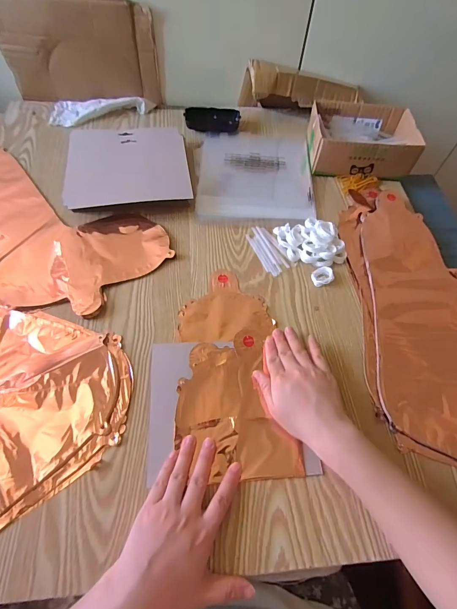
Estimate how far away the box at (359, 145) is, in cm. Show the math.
Edges: (307, 138), (425, 144)
Physical size ≈ 22.4 cm
Size in the image = √((425 − 307)² + (144 − 138)²) = 118 px
Focal length ≈ 320 px
Depth = focal length × physical size ÷ size in the image = 320 × 22.4 ÷ 118 = 60.7 cm
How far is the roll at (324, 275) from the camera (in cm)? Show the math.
Edges: (310, 277), (334, 277)
Physical size ≈ 3.5 cm
Size in the image = 334 − 310 = 24 px
Depth = focal length × physical size ÷ size in the image = 320 × 3.5 ÷ 24 = 46.7 cm
